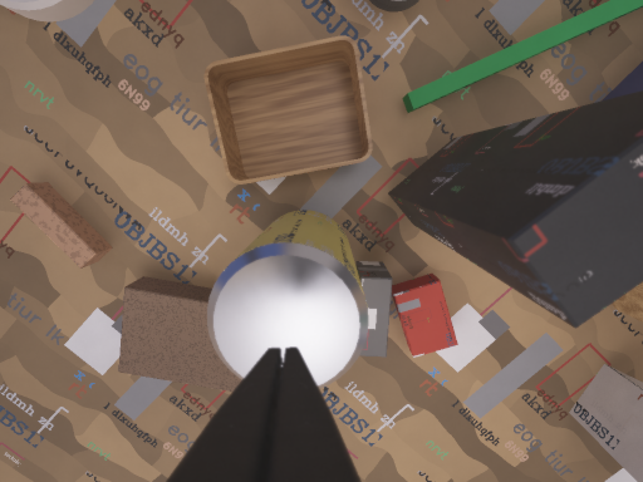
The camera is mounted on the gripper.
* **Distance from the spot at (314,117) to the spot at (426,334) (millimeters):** 170
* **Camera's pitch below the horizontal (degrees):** 79
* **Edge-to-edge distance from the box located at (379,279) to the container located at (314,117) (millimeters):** 69
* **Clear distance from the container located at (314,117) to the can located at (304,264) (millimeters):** 24
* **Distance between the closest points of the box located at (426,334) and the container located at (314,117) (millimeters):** 93
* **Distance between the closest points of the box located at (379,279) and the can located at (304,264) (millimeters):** 4
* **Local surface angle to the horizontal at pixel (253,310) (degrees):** 0
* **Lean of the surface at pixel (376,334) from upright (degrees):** 90
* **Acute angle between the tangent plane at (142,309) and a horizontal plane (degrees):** 0
